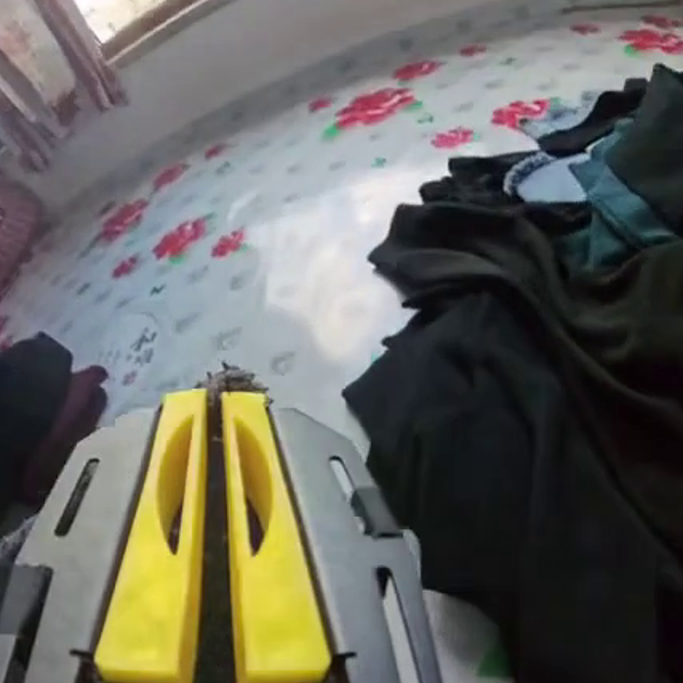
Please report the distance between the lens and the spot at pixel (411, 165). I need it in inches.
Approximately 39 in.

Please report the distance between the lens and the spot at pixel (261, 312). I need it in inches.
Approximately 33 in.

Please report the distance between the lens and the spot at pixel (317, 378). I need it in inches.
Approximately 28 in.

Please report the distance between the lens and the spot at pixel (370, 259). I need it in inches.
Approximately 32 in.

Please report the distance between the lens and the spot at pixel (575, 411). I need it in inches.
Approximately 17 in.

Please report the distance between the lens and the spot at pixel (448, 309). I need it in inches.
Approximately 24 in.

